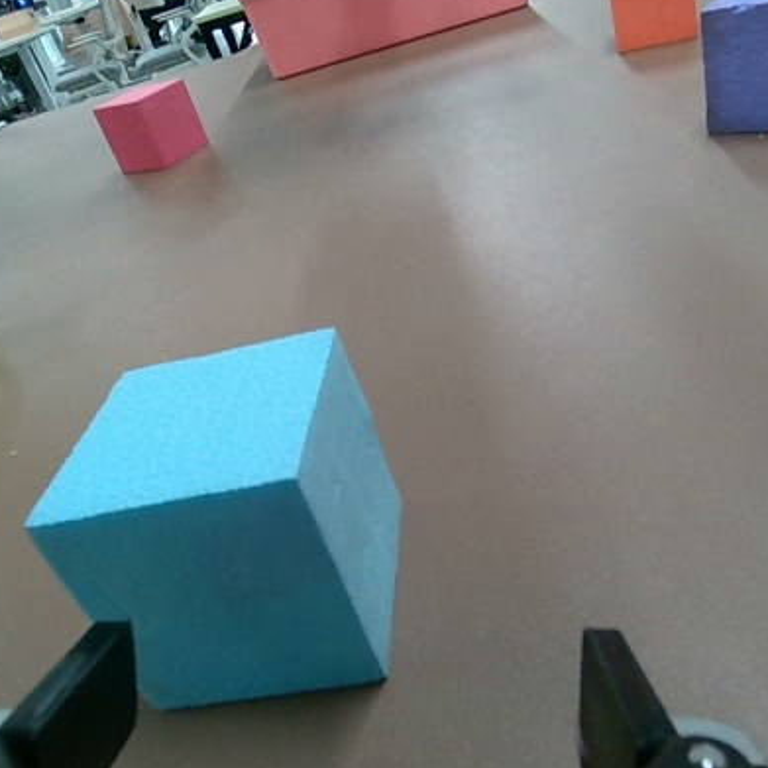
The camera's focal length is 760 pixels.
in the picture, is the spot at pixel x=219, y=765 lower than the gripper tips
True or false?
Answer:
true
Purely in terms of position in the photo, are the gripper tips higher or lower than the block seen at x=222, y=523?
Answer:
lower
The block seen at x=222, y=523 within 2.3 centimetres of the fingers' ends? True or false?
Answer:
false
